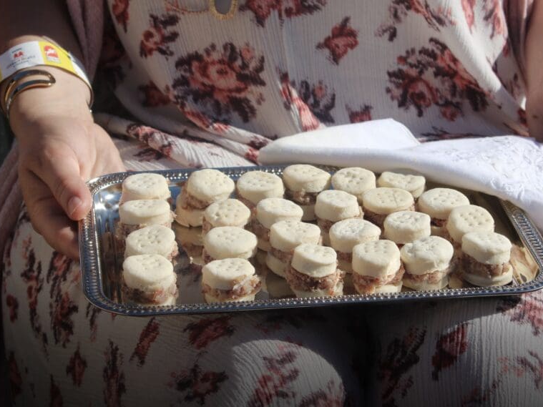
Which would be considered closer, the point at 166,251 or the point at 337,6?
the point at 166,251

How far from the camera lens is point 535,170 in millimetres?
943

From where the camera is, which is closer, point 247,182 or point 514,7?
point 247,182

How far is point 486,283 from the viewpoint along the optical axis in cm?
79

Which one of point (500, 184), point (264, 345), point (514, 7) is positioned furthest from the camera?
point (514, 7)

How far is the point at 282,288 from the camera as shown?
0.81 meters

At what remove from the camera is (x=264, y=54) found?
40.2 inches

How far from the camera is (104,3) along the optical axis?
1.05 m

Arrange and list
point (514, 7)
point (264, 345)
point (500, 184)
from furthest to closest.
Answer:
point (514, 7) → point (500, 184) → point (264, 345)

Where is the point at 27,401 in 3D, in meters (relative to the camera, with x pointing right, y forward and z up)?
(-0.30, 0.92, -0.24)

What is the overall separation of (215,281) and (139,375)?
0.12 meters

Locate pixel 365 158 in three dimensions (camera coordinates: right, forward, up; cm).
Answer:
(12, 97, 6)

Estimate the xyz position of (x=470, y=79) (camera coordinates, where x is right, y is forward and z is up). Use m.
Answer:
(0.29, 1.07, 0.18)

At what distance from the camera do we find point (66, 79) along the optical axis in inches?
39.4

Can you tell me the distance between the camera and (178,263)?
0.86 meters

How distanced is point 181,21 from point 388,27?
0.94 feet

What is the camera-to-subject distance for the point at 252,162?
1053 mm

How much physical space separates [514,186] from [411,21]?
0.93 feet

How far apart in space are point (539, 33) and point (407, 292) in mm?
563

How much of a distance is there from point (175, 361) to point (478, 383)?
295mm

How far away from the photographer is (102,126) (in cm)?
110

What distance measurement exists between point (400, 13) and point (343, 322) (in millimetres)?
464
